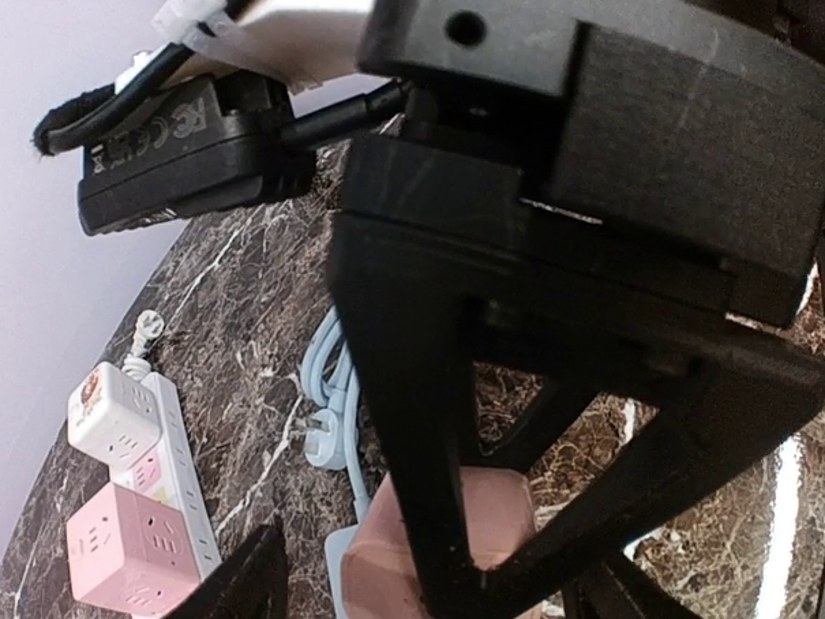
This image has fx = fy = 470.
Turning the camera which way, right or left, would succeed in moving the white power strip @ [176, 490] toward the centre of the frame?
left
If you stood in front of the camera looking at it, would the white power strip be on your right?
yes
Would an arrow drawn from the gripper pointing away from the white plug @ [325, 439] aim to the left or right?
right
